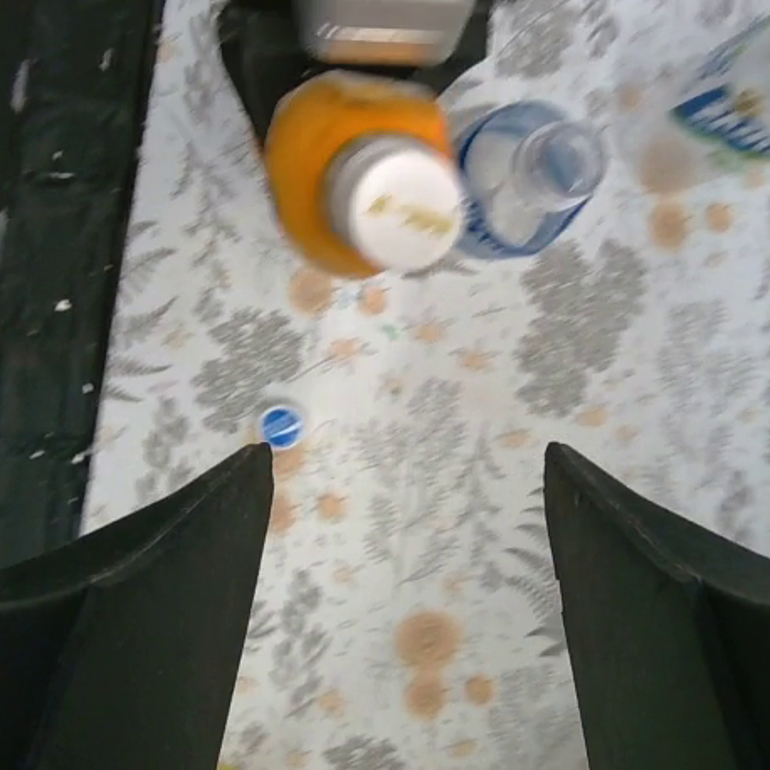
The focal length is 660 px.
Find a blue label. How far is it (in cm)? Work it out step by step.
Pixel: (283, 424)
Edges: (261, 427), (303, 427)
Size in the image = 303 - 261 = 42 px
Actual size: about 2.6 cm
Distance from the camera = focal length * actual size / size in the image = 660 * 2.6 / 42 = 40.9 cm
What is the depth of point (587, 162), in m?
0.238
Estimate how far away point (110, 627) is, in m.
0.071
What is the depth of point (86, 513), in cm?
41.4
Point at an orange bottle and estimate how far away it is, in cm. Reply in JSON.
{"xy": [357, 155], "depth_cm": 16.5}
